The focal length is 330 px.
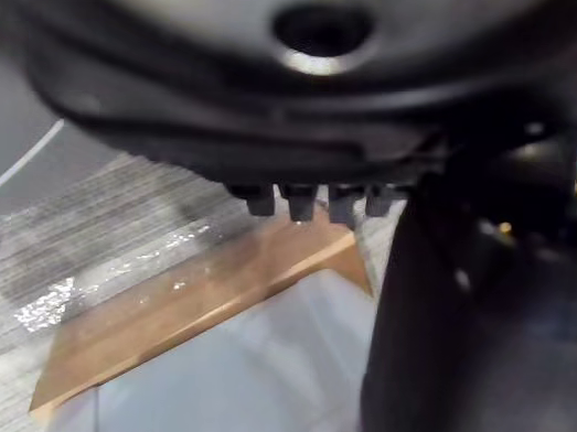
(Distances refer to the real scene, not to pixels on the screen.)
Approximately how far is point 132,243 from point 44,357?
29.6 centimetres

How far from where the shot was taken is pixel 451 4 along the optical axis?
0.119 feet

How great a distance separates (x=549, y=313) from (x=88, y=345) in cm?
69.4

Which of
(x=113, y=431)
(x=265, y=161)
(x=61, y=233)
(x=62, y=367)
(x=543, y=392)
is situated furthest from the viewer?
(x=61, y=233)

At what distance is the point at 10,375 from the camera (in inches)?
27.68

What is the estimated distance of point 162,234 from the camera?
70.3 cm

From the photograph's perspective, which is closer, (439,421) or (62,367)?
(439,421)

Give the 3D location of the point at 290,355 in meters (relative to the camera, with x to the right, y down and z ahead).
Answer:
(0.004, 0.176, 0.409)

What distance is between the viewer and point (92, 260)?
2.221ft

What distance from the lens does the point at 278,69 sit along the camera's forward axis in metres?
0.044

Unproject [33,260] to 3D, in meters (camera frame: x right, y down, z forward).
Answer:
(-0.448, 0.081, 0.643)

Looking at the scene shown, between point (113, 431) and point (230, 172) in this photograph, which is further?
point (113, 431)

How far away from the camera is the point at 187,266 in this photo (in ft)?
2.318

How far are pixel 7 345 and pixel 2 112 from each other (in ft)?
2.469

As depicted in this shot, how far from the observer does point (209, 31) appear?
4.2cm

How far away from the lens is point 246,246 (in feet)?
2.260

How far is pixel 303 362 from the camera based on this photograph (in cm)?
39.0

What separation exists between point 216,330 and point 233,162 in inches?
19.61

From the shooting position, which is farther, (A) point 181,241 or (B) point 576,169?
(A) point 181,241

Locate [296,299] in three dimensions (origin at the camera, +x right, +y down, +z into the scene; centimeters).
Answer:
(1.4, 13.2, 51.2)

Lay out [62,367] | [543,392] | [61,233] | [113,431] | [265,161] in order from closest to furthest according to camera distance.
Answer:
[543,392] < [265,161] < [113,431] < [62,367] < [61,233]

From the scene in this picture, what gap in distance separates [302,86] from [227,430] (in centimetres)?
39.2

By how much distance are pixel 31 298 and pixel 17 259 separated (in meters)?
0.082
